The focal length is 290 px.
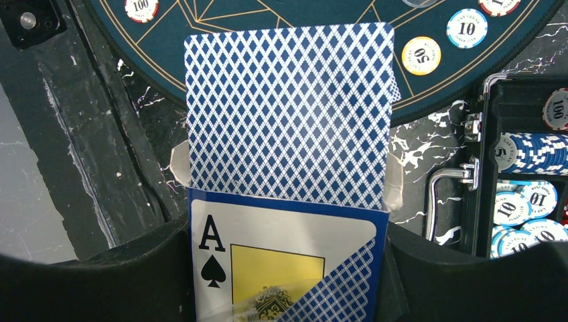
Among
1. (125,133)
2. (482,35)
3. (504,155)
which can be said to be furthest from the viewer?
(125,133)

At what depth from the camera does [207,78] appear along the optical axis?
8.8 centimetres

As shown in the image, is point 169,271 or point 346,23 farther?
point 346,23

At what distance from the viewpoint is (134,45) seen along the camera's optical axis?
33.8cm

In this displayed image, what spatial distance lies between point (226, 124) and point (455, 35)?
1.032ft

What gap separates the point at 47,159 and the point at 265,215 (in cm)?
40.3

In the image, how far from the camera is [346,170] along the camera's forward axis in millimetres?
82

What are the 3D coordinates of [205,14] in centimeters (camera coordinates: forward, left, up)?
(32.7, 8.9, 16.9)

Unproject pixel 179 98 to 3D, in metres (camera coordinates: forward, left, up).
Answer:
(0.337, 0.122, 0.076)

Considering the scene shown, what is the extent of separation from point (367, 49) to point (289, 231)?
5.5 centimetres

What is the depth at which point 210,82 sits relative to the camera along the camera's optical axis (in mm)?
88

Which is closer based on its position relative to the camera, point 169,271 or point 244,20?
point 169,271

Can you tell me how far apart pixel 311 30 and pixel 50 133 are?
41.3 centimetres

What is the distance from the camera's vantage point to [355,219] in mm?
83

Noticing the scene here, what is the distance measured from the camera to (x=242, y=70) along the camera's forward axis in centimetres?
8.5

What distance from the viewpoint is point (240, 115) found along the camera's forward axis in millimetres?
87

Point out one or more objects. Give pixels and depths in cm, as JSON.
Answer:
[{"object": "blue-backed card", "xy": [288, 107], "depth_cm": 8.3}, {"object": "card box", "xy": [268, 228], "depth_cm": 8.9}, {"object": "poker chips", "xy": [421, 55], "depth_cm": 30.6}]

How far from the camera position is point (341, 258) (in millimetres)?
86
